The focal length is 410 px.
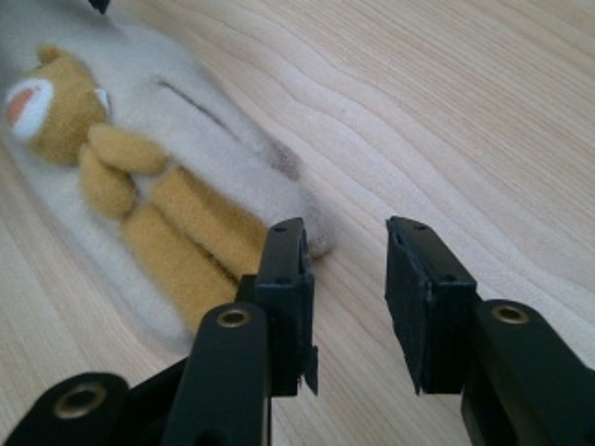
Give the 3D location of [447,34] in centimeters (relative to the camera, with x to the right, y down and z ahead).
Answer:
(7.8, -9.9, 20.8)

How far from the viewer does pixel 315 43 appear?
0.21m

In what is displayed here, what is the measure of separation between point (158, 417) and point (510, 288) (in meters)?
0.14

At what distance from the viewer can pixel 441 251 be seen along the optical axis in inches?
3.20

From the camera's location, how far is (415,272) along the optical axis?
7.7cm

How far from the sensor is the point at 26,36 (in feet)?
0.59

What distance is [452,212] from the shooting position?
171 mm

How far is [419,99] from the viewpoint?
195 mm

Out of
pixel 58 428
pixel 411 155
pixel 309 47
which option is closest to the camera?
pixel 58 428

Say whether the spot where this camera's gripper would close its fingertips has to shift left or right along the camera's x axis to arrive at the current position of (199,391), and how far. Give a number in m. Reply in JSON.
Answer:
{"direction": "left", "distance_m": 0.026}

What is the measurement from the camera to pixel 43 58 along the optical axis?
167 mm

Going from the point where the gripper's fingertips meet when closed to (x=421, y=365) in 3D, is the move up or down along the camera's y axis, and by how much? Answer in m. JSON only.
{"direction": "down", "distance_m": 0.021}

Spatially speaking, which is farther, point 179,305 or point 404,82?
point 404,82

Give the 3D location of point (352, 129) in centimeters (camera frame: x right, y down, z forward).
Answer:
(2.6, -4.5, 19.3)

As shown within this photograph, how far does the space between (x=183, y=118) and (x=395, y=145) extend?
3.71 inches

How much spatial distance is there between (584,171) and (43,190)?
0.765 feet

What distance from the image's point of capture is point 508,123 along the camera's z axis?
184 mm

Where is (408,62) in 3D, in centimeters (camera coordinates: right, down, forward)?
(5.7, -8.2, 20.4)

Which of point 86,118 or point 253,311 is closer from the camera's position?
point 253,311

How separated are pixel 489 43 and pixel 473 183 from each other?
82 millimetres

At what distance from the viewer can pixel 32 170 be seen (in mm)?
176

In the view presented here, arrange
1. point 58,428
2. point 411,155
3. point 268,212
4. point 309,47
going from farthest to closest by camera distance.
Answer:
point 309,47
point 411,155
point 268,212
point 58,428

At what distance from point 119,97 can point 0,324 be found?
0.361 feet

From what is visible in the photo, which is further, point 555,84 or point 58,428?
point 555,84

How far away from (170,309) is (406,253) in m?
0.11

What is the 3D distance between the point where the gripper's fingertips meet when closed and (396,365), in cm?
6.6

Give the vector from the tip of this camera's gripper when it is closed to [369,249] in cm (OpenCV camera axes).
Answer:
(1.7, 0.5, 5.7)
